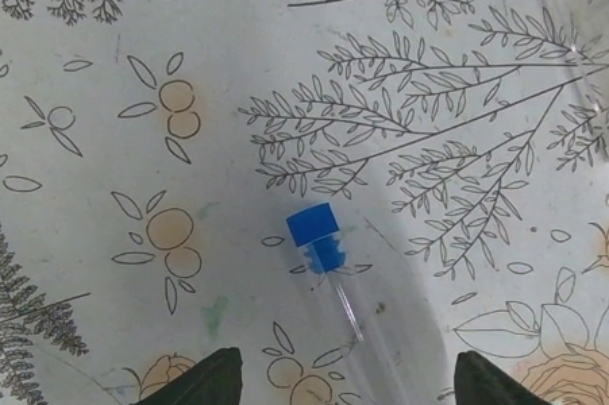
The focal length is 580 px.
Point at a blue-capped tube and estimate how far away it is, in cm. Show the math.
Position in the image: (357, 324)
Endpoints: (343, 360), (401, 334)
Apparent size = √((401 − 343)² + (360 − 334)²) = 64 px
Physical size ≈ 1.8 cm
Depth = focal length × physical size ÷ apparent size = 580 × 1.8 ÷ 64 = 16.3 cm
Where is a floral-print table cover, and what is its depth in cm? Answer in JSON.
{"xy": [70, 122], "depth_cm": 15.7}
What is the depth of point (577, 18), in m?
0.169
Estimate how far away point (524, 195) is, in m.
0.170
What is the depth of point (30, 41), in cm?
15.6
